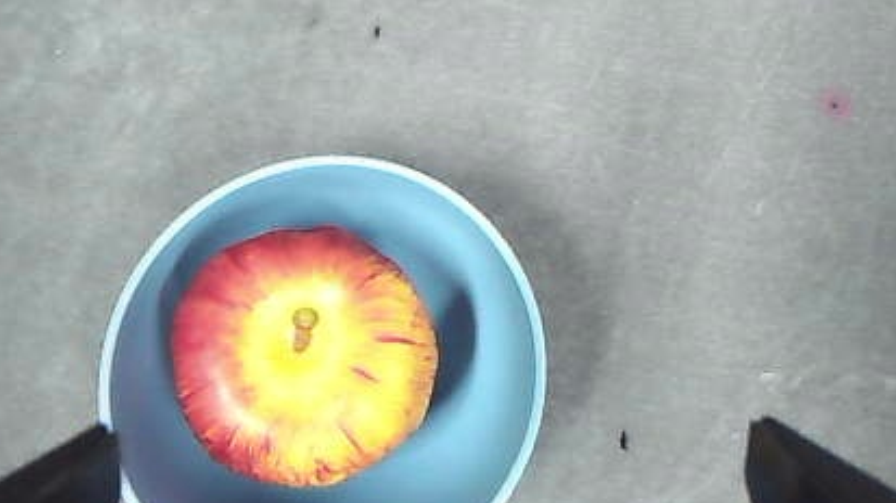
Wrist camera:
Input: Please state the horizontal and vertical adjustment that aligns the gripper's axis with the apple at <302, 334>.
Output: 3.5 centimeters to the left and 4.9 centimeters down
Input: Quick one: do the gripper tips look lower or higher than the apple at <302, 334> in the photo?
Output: lower
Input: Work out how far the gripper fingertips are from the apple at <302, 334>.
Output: approx. 13.7 centimeters
